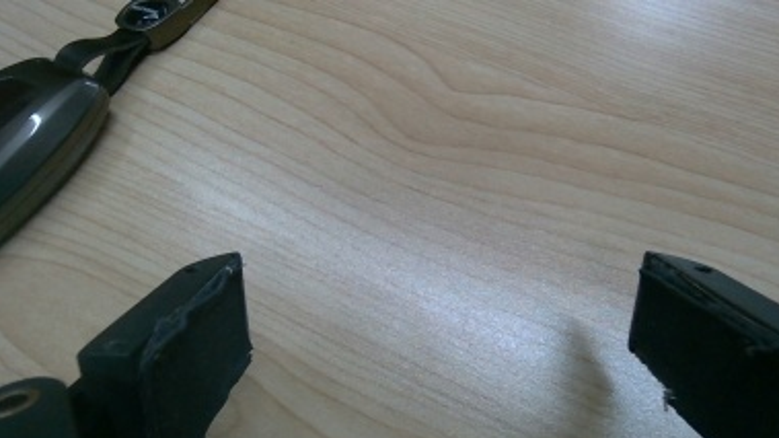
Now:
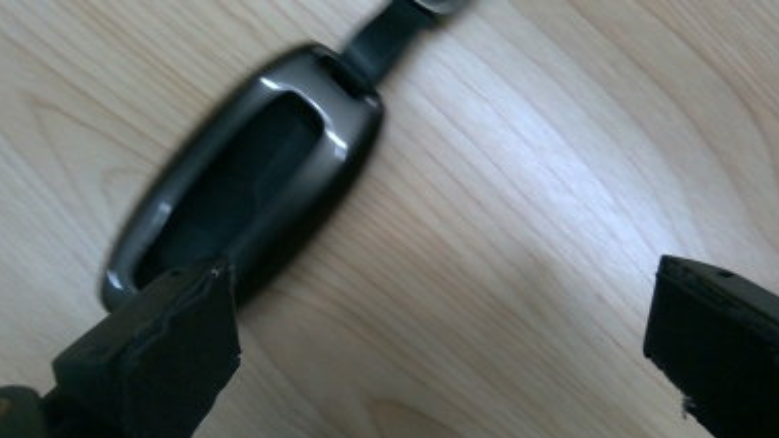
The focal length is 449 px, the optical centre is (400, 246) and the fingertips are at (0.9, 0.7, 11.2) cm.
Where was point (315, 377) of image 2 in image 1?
[41, 327]
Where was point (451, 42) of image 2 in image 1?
[171, 57]
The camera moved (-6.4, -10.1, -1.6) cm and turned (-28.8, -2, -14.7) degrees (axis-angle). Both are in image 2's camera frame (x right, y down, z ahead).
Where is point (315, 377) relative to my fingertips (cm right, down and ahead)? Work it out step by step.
Same point in image 1: (41, 327)
Lens distortion: small
Corrected for the turn = (41, 327) rotated by (28.8, 2, 14.7) degrees = (56, -3)
Shift in y = -3 − 377 = -380 px
Pixels from centre = -3 − 246 = -249 px
Depth = (focal length × move down − pixels from centre × move ahead) / shift = (449 × (-10.1) − (-249) × (-1.6)) / (-380) = (-4534.9 − 398.4) / (-380) = -4933.3 / (-380) = 13.0 cm
Right of the camera = (x − centre x) × depth / focal length = (315 − 400) × 13.0 / 449 = -2.5 cm
Down from the camera = (y − centre y) × depth / focal length = (377 − 246) × 13.0 / 449 = 3.8 cm
From the fingertips = (right, down, depth) − fingertips = (-2.5, 3.8, 13.0) − (0.9, 0.7, 11.2) = (-3.4, 3.1, 1.8) cm
Between the fingers? no
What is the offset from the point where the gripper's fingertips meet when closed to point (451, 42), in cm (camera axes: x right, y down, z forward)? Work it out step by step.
Same point in image 1: (171, 57)
Lens distortion: small
Corrected for the turn = (171, 57) rotated by (28.8, 2, 14.7) degrees = (196, -405)
Shift in y = -405 − 42 = -447 px
Pixels from centre = -405 − 246 = -651 px
Depth = (focal length × move down − pixels from centre × move ahead) / shift = (449 × (-10.1) − (-651) × (-1.6)) / (-447) = (-4534.9 − 1041.6) / (-447) = -5576.5 / (-447) = 12.5 cm
Right of the camera = (x − centre x) × depth / focal length = (451 − 400) × 12.5 / 449 = 1.4 cm
Down from the camera = (y − centre y) × depth / focal length = (42 − 246) × 12.5 / 449 = -5.7 cm
From the fingertips = (right, down, depth) − fingertips = (1.4, -5.7, 12.5) − (0.9, 0.7, 11.2) = (0.5, -6.4, 1.3) cm
Between the fingers? no
